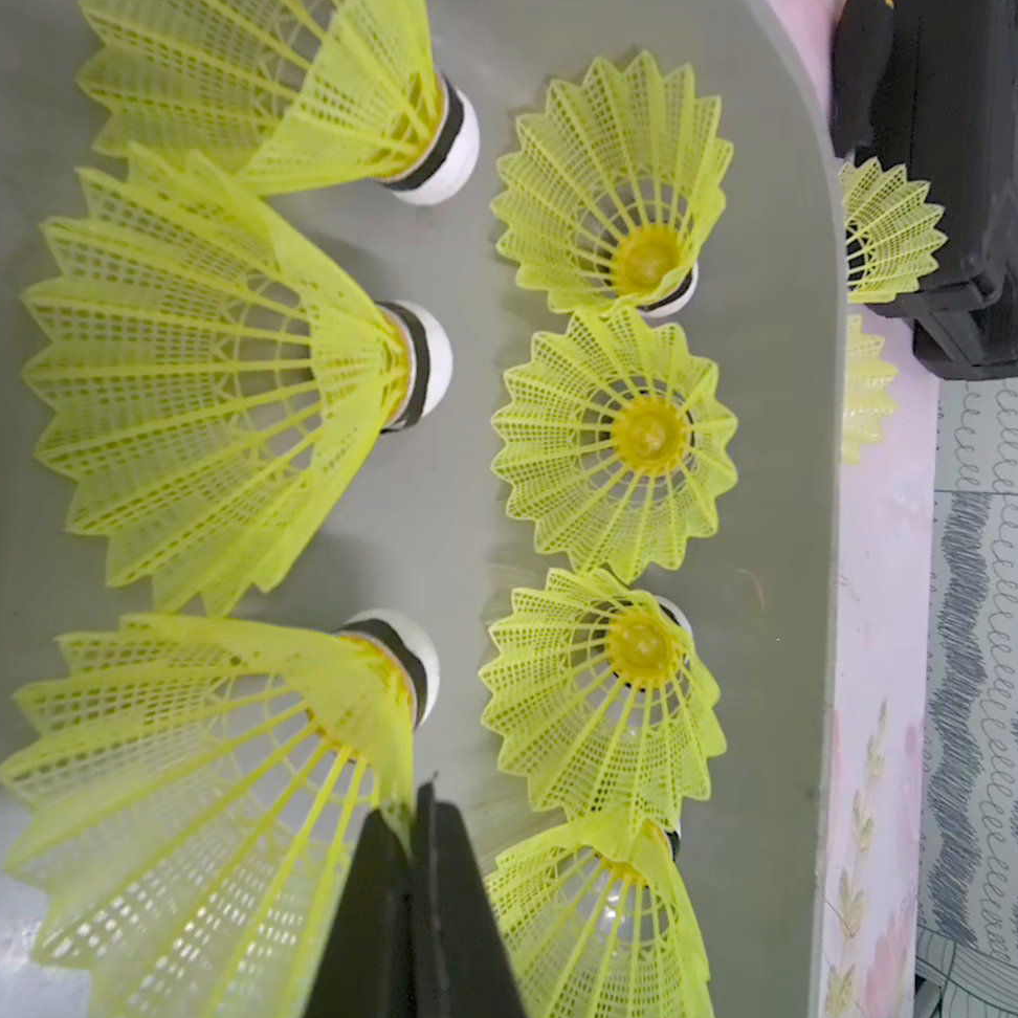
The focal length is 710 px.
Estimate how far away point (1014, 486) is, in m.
0.584
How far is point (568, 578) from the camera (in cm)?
18.7
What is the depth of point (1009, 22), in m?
0.393
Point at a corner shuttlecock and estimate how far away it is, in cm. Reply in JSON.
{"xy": [616, 425], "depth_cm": 21.9}
